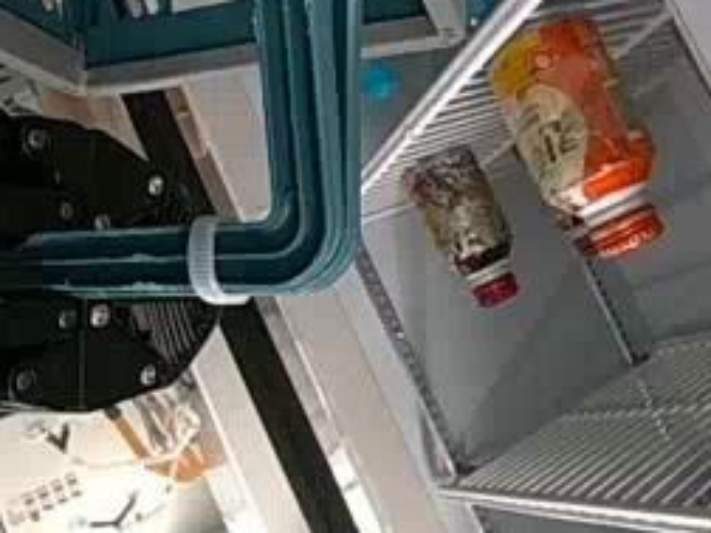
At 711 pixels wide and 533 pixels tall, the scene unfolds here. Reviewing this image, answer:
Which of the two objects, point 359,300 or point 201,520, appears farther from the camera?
point 201,520

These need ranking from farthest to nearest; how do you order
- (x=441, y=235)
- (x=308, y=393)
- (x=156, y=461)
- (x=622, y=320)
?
(x=156, y=461) > (x=622, y=320) > (x=308, y=393) > (x=441, y=235)

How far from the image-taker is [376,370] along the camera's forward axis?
0.62m

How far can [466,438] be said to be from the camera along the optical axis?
635 mm

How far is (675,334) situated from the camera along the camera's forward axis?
71.1 centimetres

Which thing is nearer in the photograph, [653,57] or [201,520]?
[653,57]

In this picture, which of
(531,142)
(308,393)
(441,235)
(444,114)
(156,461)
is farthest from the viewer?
(156,461)

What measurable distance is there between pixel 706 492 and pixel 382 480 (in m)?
0.32

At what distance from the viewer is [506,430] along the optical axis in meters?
0.65

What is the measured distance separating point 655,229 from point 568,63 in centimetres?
10.3

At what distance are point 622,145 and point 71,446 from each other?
5409 mm

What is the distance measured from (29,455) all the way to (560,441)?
5406 mm

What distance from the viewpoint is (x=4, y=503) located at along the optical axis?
4964 mm

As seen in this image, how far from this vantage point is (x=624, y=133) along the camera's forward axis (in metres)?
0.31

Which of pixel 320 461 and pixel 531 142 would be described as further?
pixel 320 461

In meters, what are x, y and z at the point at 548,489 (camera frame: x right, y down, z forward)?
(0.151, 0.175, 0.463)

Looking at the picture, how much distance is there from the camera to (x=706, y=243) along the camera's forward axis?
639 millimetres

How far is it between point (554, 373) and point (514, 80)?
0.45 m

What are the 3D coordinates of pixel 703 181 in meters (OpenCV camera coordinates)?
(0.370, -0.090, 0.614)

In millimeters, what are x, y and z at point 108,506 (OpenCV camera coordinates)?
(-1955, 1922, 5048)

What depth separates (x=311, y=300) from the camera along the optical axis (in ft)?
2.04

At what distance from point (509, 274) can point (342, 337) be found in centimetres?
19.1

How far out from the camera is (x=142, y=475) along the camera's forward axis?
5145 millimetres
